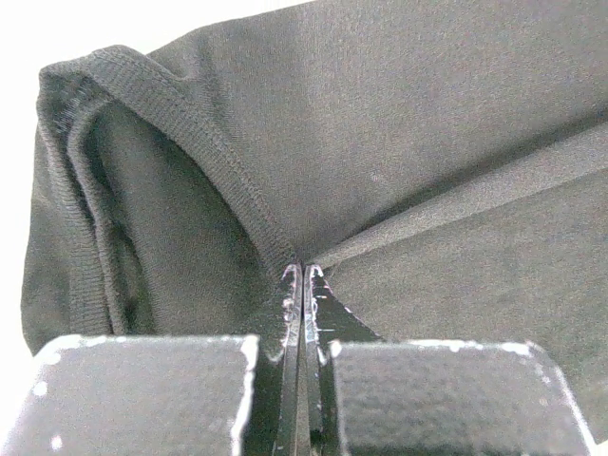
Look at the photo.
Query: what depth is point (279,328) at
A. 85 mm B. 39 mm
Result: A. 85 mm
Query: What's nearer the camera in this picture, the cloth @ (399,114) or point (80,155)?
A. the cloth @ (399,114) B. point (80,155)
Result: B. point (80,155)
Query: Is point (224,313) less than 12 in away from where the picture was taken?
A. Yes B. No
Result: A. Yes
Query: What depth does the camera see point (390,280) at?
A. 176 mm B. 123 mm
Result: A. 176 mm
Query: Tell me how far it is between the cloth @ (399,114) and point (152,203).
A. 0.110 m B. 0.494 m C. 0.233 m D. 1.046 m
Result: A. 0.110 m
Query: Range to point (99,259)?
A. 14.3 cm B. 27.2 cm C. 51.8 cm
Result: A. 14.3 cm
